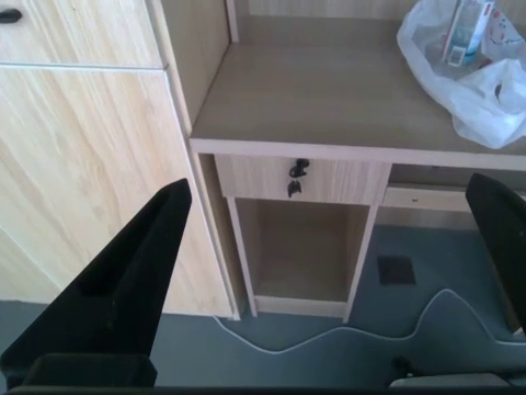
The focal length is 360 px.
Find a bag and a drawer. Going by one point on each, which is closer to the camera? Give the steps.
Bag: at (484, 94), depth: about 51.0 cm
Drawer: at (339, 181), depth: about 61.8 cm
Depths: 51.0 < 61.8
Closer to the camera: bag
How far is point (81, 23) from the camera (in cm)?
43.4
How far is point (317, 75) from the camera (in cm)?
67.4
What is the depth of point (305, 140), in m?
0.553
